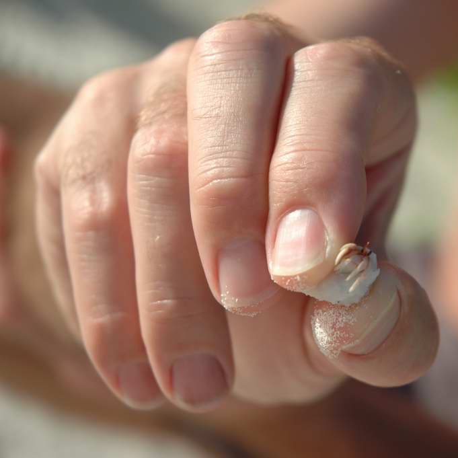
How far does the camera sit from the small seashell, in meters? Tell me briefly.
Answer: Somewhere near 0.182 m.
